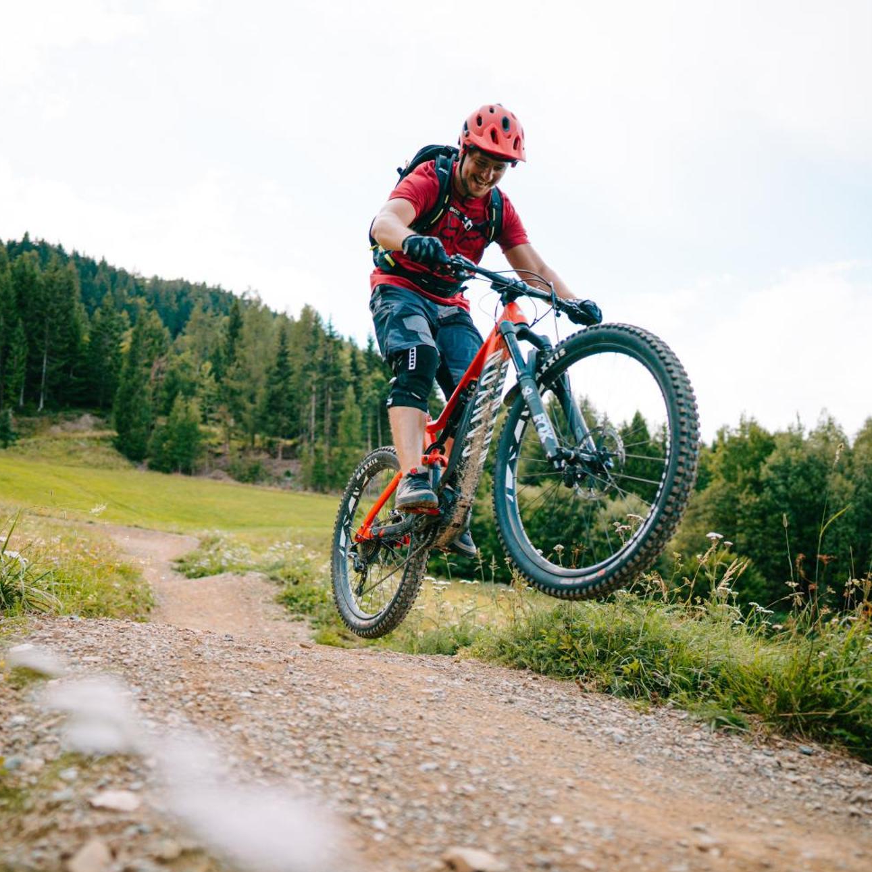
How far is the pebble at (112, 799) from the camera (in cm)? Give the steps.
Edges: (90, 800), (141, 802)
Physical size ~ 16.1 cm
Size in the image = sqrt((141 - 90)**2 + (802 - 800)**2) = 51 px
Focal length ~ 630 px
Depth = focal length * physical size / size in the image = 630 * 16.1 / 51 = 198.9 cm
